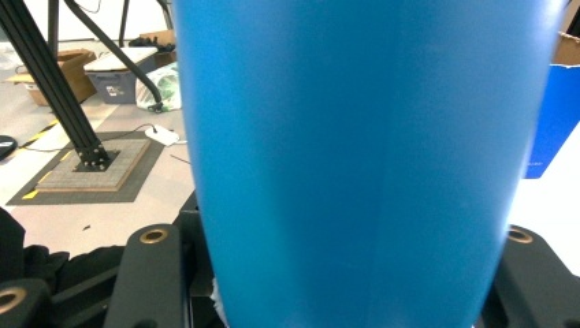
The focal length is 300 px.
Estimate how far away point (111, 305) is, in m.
0.061
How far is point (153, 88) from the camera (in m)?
2.083
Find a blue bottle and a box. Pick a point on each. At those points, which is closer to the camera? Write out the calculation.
Blue bottle: at (361, 101), depth ≈ 4.4 cm
Box: at (73, 58), depth ≈ 232.4 cm
Comparison: 4.4 < 232.4
Closer: blue bottle
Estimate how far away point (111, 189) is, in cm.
147.9
